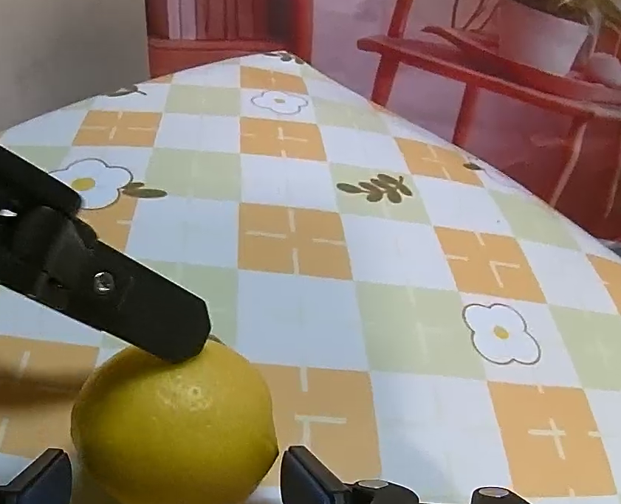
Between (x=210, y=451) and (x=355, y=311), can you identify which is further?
(x=355, y=311)

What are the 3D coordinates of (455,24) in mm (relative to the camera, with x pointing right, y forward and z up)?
(204, 675, 301)

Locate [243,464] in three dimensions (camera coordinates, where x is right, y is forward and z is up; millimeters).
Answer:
(-15, 122, -50)

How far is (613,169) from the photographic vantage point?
79.6 centimetres

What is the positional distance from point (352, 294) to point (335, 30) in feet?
1.697

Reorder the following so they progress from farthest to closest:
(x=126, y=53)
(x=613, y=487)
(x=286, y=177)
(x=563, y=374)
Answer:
(x=126, y=53), (x=286, y=177), (x=563, y=374), (x=613, y=487)

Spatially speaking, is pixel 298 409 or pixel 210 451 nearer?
pixel 210 451

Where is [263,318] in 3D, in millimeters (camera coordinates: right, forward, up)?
(-20, 236, -29)

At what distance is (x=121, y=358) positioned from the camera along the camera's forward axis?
127 millimetres

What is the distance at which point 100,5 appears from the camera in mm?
896

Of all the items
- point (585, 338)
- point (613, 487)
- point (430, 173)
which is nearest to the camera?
point (613, 487)

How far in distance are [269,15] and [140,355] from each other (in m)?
0.621

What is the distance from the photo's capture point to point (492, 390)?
22.5cm

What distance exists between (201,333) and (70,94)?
3.405ft

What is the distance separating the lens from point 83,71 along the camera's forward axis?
974mm

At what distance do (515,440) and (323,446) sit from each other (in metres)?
0.083

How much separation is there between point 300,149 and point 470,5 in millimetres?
457

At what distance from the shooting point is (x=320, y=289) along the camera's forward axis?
0.256 m

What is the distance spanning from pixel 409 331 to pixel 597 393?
10.0 cm

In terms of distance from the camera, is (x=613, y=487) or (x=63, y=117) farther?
(x=63, y=117)

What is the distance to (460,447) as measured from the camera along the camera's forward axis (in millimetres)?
200

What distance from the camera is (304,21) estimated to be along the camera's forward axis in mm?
662

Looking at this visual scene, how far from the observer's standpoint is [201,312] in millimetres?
123
